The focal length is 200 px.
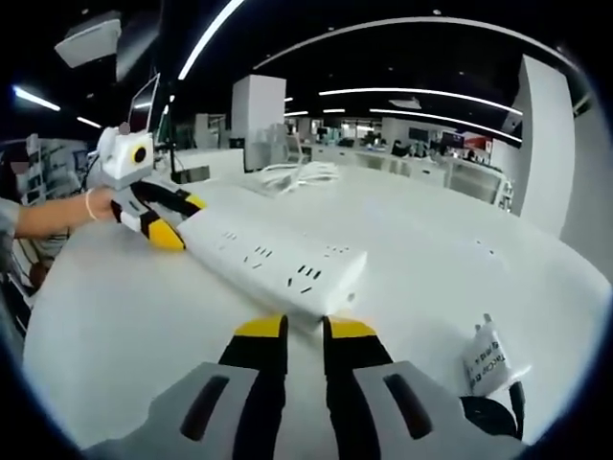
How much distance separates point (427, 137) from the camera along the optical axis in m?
4.128

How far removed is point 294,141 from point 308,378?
3.495m

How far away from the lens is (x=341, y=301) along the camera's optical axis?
15.2 centimetres

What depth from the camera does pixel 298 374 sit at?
103 millimetres

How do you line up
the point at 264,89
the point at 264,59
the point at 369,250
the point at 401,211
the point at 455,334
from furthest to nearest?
the point at 264,89 > the point at 264,59 > the point at 401,211 > the point at 369,250 > the point at 455,334

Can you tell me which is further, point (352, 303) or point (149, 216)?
point (149, 216)

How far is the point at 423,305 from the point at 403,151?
9.680 ft

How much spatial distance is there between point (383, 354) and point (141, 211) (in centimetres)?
28.2

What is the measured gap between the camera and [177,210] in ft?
0.875

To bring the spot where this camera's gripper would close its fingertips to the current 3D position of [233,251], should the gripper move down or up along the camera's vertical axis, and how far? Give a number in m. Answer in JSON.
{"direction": "up", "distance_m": 0.033}

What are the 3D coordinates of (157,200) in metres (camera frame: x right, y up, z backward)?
(-0.230, 0.043, -0.253)

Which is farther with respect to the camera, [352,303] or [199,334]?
[352,303]

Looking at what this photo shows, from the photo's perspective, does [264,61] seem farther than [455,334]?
Yes

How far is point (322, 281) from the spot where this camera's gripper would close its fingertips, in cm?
2.8

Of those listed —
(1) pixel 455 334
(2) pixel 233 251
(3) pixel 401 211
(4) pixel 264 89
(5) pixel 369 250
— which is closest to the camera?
(1) pixel 455 334

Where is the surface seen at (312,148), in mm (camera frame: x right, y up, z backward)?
(118, 1225, -2908)

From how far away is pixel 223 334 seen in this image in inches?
4.91

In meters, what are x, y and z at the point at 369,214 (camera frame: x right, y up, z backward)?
(0.114, 0.026, -0.348)

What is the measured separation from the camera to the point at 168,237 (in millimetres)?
202

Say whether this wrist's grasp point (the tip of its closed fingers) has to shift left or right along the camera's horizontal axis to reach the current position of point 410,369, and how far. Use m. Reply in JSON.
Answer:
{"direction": "right", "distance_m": 0.026}

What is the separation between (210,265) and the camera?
19.5 centimetres

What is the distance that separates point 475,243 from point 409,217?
14.0 cm

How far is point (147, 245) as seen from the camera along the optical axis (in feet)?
0.710

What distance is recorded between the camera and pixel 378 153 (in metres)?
2.481

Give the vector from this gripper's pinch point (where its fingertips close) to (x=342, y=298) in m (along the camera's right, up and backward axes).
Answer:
(0.019, 0.000, -0.025)

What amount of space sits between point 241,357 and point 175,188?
289mm

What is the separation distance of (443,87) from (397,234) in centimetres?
475.7
